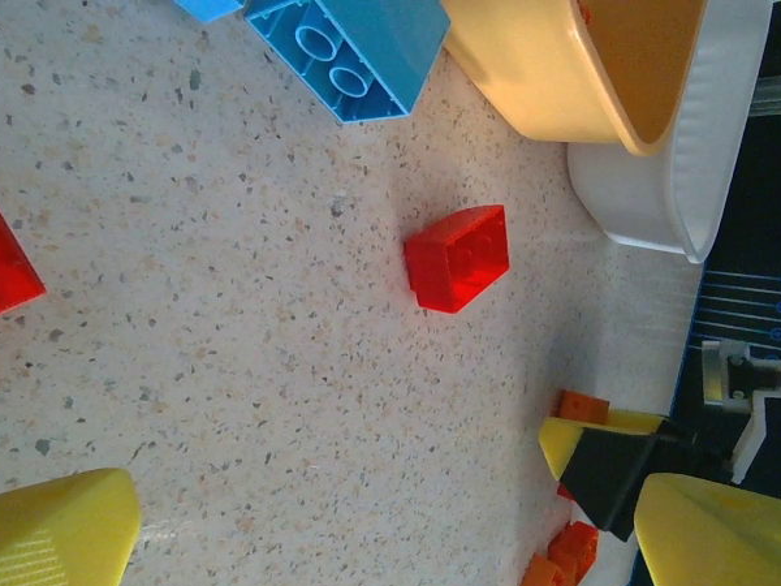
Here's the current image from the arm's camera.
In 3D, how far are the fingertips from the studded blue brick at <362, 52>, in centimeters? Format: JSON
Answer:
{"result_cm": 11.8}
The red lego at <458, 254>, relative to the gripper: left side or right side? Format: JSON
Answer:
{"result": "right"}
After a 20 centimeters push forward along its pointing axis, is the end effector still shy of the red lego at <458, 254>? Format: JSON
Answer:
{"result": false}
